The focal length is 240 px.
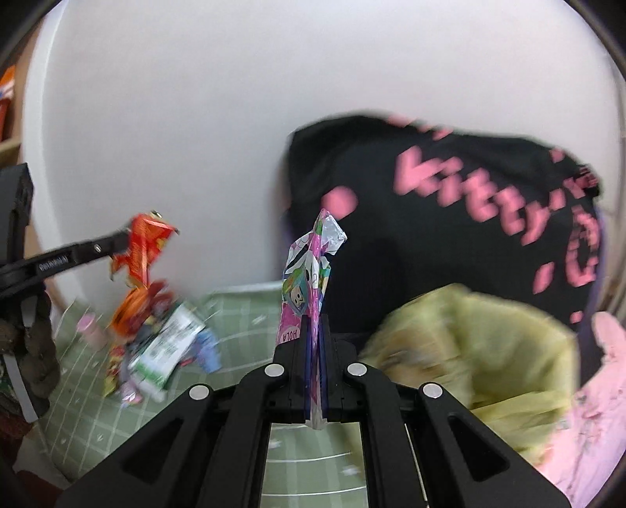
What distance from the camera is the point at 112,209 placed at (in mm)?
327

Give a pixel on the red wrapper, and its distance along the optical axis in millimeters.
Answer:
(143, 244), 190 millimeters

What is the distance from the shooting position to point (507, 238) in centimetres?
26.9

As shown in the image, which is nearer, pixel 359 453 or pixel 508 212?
pixel 359 453

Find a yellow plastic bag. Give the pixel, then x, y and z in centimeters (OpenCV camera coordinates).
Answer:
(481, 352), at (19.6, 10.4, 21.8)

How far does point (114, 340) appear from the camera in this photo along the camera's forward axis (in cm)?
30.6

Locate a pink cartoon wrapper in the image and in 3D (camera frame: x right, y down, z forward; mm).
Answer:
(305, 281), at (-4, 11, 135)

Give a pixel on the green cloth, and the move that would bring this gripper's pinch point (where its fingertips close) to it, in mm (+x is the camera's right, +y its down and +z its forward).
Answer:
(243, 324), offset (-114, 63, 239)

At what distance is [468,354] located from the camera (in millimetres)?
227

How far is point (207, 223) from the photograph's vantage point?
371 millimetres

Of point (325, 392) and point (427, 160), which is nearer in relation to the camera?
point (325, 392)

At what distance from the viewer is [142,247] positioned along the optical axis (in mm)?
190

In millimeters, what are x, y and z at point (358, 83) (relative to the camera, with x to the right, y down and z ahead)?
(69, -271, 286)

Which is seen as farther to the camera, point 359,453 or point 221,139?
point 221,139

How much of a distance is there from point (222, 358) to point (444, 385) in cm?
32.6

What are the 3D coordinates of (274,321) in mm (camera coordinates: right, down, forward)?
(-62, 92, 374)

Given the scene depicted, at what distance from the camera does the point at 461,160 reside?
27.9 centimetres

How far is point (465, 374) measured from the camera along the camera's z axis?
0.731ft

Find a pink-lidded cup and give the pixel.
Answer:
(90, 330)

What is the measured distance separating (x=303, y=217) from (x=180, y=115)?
0.834 feet

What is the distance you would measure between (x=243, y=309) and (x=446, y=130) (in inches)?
17.90

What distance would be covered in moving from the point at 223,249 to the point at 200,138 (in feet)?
0.629
